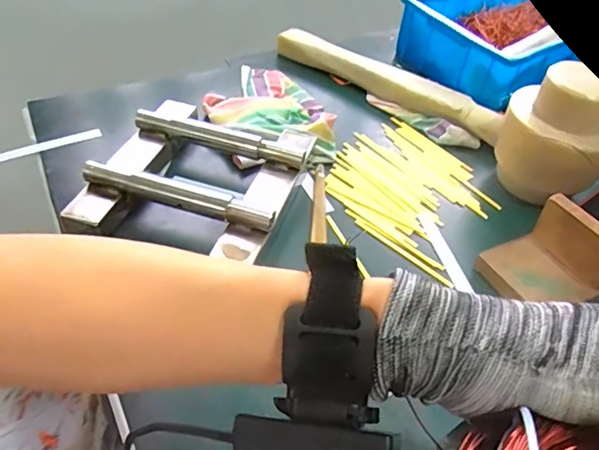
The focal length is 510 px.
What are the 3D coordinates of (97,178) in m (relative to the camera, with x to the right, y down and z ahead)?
(-0.180, -0.041, 0.450)

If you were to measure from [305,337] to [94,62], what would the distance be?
4.645ft

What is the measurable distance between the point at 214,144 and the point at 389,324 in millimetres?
352

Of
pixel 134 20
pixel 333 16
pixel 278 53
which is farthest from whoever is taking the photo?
pixel 333 16

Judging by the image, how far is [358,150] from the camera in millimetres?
577

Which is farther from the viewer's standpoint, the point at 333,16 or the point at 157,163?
the point at 333,16

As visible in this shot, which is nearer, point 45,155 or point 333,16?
point 45,155

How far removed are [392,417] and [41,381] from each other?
0.508 feet

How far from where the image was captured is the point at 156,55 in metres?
1.49

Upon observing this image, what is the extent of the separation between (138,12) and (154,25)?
0.244 ft

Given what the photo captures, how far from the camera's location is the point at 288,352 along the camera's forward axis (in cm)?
19.9

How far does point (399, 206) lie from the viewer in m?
0.51

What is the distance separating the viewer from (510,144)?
0.53m

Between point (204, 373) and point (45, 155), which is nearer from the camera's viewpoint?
point (204, 373)

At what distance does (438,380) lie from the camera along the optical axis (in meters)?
0.20

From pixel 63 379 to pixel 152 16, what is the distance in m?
1.34

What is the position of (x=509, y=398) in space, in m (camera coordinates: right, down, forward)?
(0.075, 0.062, 0.181)

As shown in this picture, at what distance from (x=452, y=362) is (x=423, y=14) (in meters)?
0.58

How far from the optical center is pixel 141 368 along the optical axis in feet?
0.70

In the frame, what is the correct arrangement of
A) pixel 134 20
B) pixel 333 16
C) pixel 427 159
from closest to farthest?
pixel 427 159 < pixel 134 20 < pixel 333 16

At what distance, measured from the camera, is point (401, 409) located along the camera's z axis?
0.766ft

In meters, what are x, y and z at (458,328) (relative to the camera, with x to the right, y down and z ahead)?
(0.059, 0.039, 0.189)

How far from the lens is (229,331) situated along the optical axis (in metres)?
0.21
